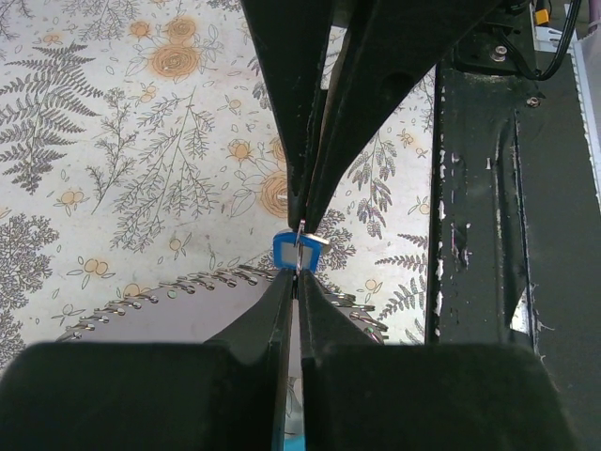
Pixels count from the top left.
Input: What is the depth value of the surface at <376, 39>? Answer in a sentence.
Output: The range from the camera to the surface at <376, 39> is 3 inches.
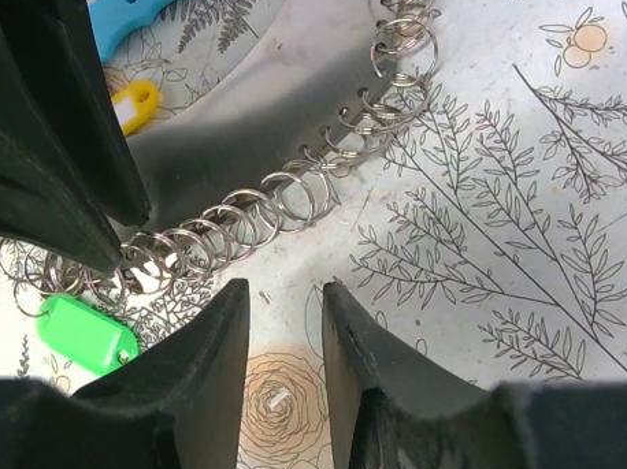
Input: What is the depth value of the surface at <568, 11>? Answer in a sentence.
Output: The range from the camera to the surface at <568, 11> is 7 inches.
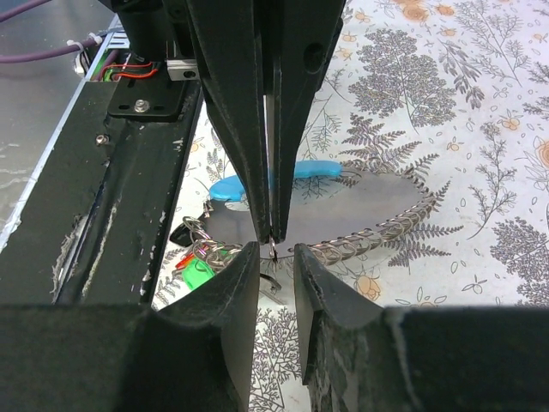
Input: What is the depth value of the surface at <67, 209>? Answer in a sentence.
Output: The range from the camera to the surface at <67, 209> is 11 inches.
